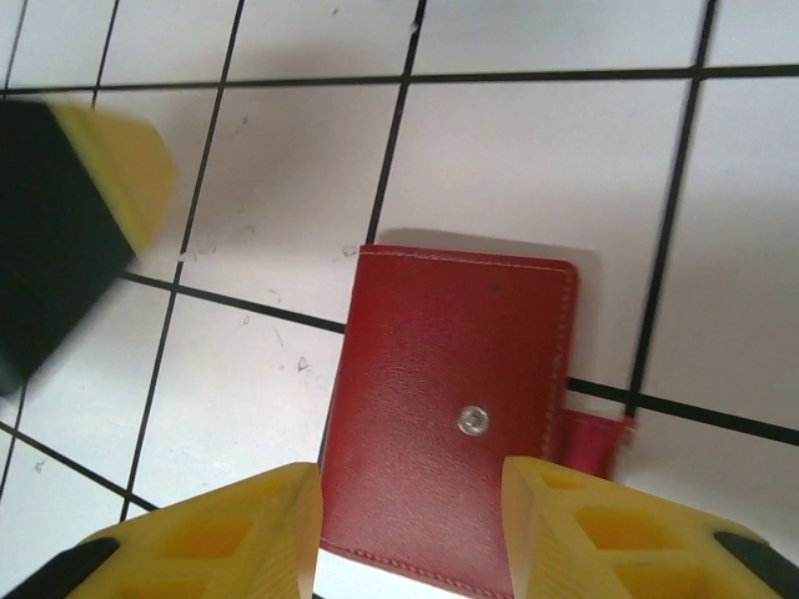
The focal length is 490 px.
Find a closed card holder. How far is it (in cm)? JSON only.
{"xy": [450, 412], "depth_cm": 15.4}
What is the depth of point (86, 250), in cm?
9.9
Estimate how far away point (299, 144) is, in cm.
21.0
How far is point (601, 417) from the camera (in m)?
0.145
